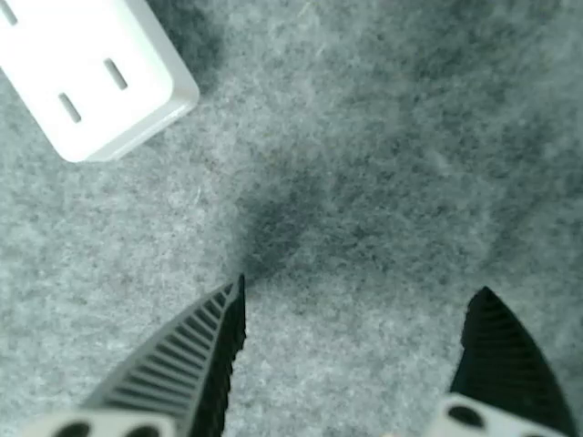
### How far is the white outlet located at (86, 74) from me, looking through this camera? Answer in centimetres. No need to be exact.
about 10 cm

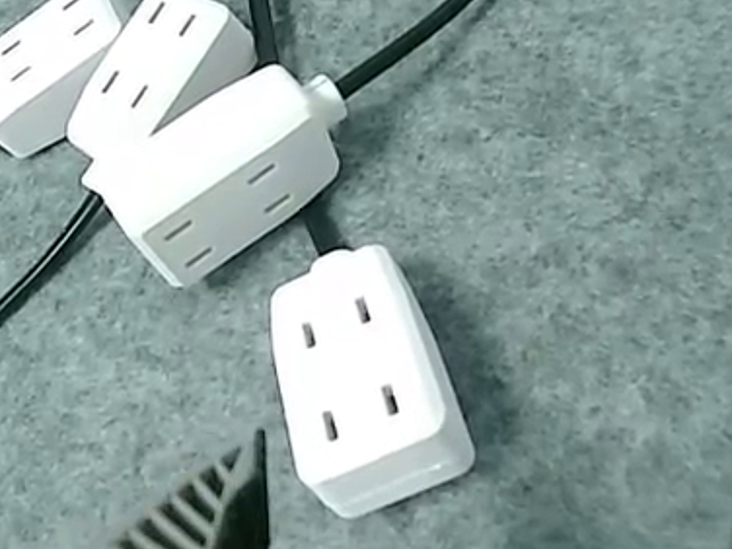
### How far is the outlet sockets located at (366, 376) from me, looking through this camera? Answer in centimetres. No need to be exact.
about 15 cm

